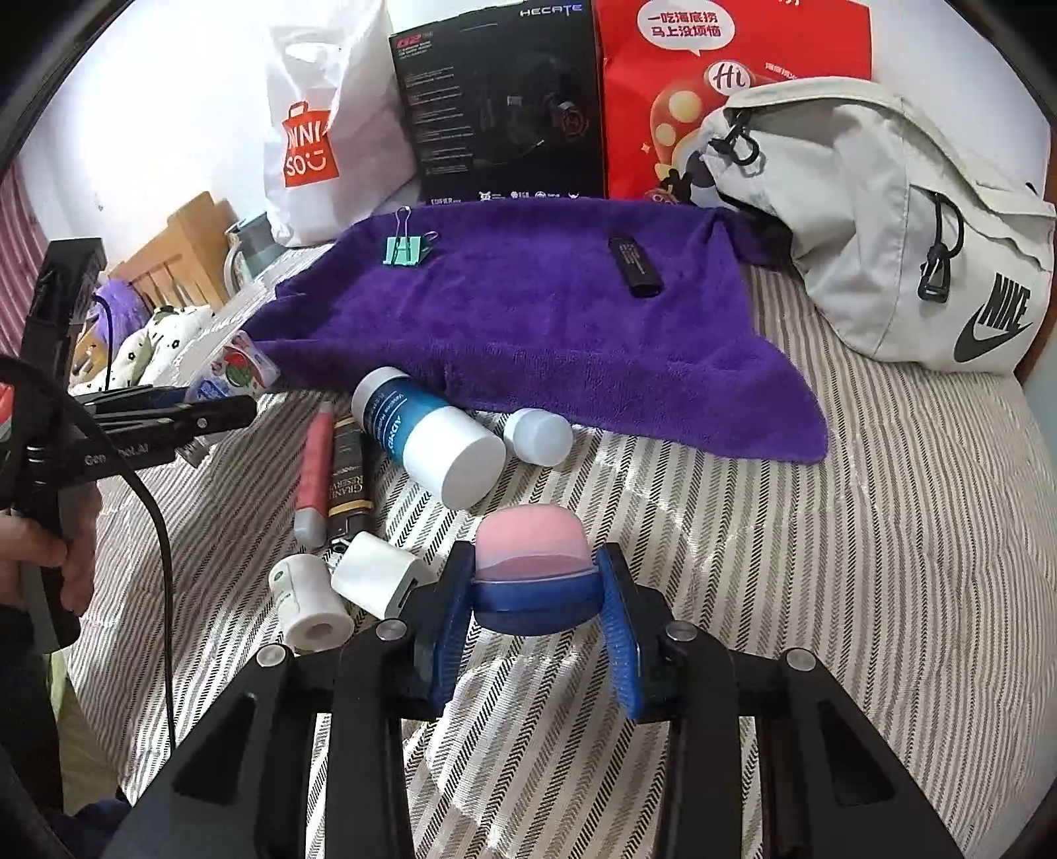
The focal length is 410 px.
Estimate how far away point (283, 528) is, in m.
0.174
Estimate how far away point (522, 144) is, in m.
0.309
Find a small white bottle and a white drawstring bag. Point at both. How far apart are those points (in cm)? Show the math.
Small white bottle: at (449, 454), depth ≈ 14.9 cm
White drawstring bag: at (335, 144), depth ≈ 29.0 cm
Difference in the image plane ≈ 35.9 cm
Depth difference = 29.0 − 14.9 = 14.1 cm
Total distance = √(difference in the image plane² + depth difference²) = √(35.9² + 14.1²) = 38.6 cm
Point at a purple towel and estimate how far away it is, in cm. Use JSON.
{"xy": [519, 311], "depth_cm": 24.7}
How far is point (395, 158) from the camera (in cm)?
34.4
